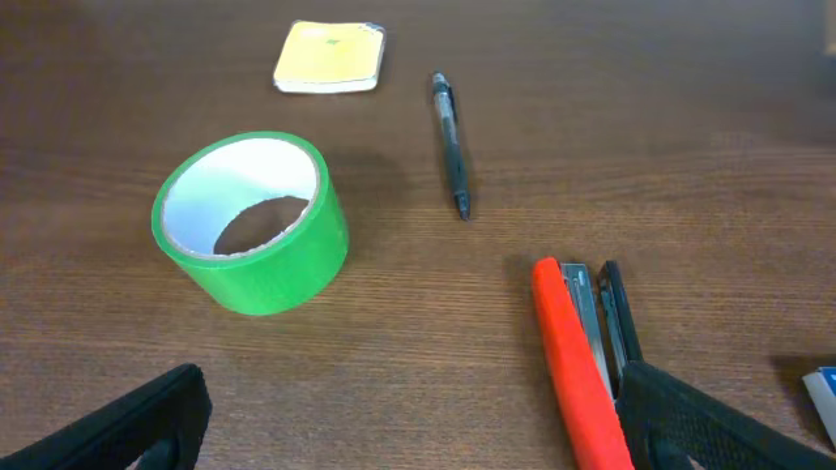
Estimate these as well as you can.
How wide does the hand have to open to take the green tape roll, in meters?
Approximately 0.079 metres.
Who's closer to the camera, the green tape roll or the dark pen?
The green tape roll.
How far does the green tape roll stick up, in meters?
Approximately 0.052 metres.
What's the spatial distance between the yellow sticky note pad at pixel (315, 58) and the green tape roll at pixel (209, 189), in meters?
Approximately 0.164 metres.
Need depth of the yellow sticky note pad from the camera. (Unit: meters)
Approximately 0.346 metres.
